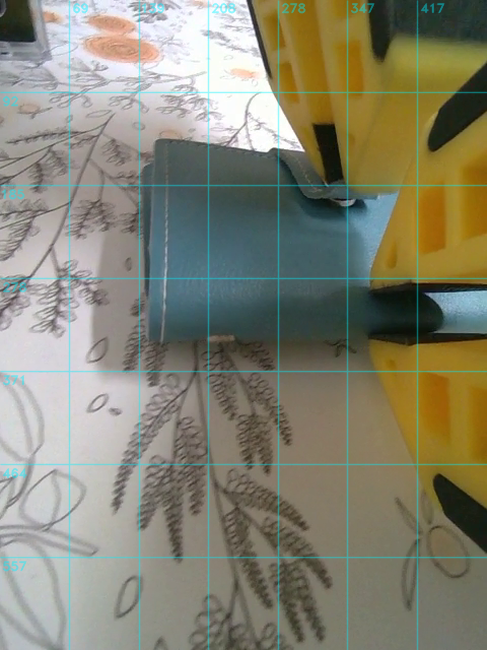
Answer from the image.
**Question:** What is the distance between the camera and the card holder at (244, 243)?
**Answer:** Around 9.0 cm

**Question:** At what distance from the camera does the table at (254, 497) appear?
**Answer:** Around 7.5 cm

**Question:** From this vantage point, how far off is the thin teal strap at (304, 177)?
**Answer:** Around 11.3 cm

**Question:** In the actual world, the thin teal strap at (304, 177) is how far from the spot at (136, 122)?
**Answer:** Around 8.8 cm

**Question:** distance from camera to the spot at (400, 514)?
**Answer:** Around 7.7 cm

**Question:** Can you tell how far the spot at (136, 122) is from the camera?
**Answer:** Around 16.1 cm

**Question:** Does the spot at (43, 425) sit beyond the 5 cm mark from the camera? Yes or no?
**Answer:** Yes

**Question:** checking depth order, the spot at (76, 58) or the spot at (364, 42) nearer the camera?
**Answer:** The spot at (364, 42)

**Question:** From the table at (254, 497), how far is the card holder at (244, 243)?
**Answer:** Around 5.3 cm

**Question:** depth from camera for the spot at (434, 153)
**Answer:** Around 6.1 cm

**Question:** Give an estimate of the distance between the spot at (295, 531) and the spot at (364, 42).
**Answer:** Around 8.9 cm

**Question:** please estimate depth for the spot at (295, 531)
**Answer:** Around 7.2 cm

